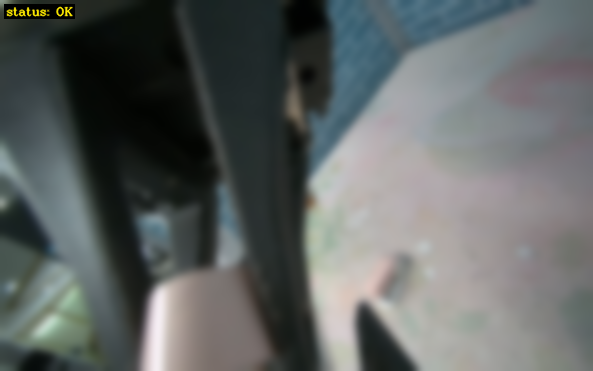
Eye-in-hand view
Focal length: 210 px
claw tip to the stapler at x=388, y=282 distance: 22.7 cm
